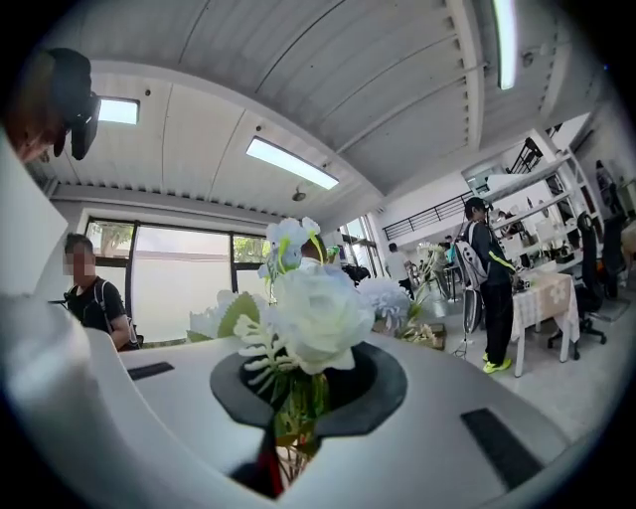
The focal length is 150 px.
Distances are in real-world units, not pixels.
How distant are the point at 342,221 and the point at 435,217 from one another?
6.075 m

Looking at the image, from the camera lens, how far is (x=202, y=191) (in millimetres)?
1929

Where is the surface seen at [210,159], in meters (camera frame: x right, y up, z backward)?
(-1.286, 1.122, -1.468)

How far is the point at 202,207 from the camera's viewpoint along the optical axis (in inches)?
83.65

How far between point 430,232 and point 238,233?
823.7cm

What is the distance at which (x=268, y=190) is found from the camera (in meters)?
2.338

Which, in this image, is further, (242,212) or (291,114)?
(242,212)

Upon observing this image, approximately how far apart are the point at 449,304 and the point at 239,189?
15.041ft

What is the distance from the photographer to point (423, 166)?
7.208 ft

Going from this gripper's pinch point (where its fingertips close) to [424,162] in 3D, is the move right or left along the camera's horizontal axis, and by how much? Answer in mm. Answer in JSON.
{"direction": "right", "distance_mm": 1971}

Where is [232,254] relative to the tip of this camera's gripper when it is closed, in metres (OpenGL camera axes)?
(-1.570, -0.033, -2.564)

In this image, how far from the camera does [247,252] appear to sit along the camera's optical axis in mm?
2976

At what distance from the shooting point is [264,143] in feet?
3.863

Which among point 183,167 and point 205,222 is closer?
point 183,167

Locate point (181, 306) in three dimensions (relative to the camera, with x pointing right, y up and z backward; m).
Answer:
(-2.199, -0.930, -1.918)

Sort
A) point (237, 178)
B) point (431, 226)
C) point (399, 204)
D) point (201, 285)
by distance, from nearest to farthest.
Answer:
point (237, 178) < point (201, 285) < point (431, 226) < point (399, 204)

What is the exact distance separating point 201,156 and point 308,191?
174.0 cm

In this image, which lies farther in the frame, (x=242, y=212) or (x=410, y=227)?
(x=410, y=227)

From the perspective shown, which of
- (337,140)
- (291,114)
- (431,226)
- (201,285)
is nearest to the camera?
(291,114)

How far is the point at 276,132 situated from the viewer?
1.395 metres

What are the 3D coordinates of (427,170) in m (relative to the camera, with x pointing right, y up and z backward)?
(2.084, 1.474, -2.191)

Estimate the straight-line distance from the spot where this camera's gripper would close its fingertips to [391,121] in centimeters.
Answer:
229.5

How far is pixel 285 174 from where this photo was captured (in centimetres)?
207.9

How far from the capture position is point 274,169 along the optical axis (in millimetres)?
1934

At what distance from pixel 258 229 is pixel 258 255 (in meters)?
0.577

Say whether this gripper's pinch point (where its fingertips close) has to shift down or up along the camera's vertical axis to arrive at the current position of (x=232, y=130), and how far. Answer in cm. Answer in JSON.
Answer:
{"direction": "up", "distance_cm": 132.3}

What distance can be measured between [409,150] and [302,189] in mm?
1877
